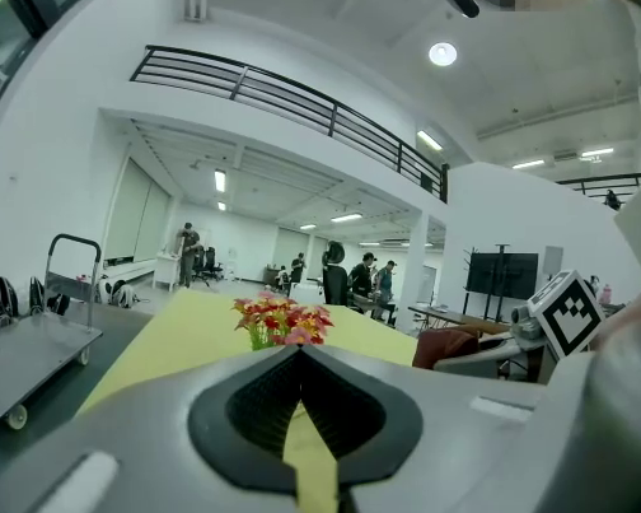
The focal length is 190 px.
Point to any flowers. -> (281, 318)
